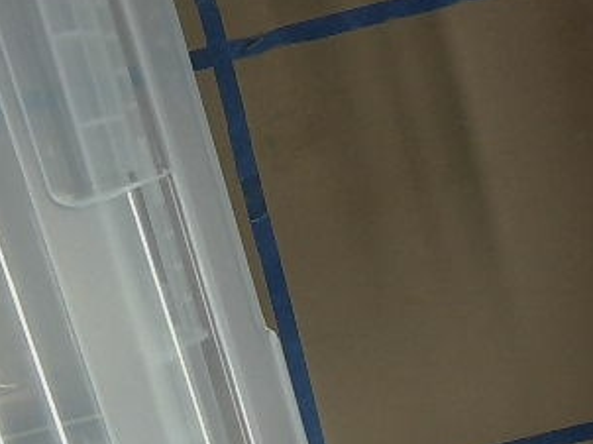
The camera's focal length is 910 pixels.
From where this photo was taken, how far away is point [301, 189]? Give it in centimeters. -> Approx. 46.3 centimetres.
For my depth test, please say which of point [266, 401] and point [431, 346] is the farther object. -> Point [431, 346].
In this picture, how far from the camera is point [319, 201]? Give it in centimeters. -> Approx. 46.4 centimetres.
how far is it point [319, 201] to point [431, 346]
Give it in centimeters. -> Approx. 9.7 centimetres.
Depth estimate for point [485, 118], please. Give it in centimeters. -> Approx. 46.2 centimetres.
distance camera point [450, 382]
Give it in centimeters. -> Approx. 47.9 centimetres.
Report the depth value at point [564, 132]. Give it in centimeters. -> Approx. 46.5 centimetres.
